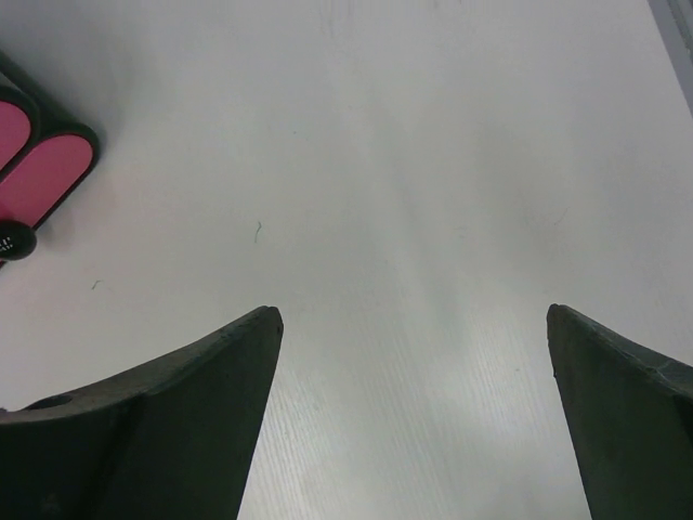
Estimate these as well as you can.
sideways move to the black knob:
left by 290 millimeters
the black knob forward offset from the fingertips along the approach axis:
139 millimeters
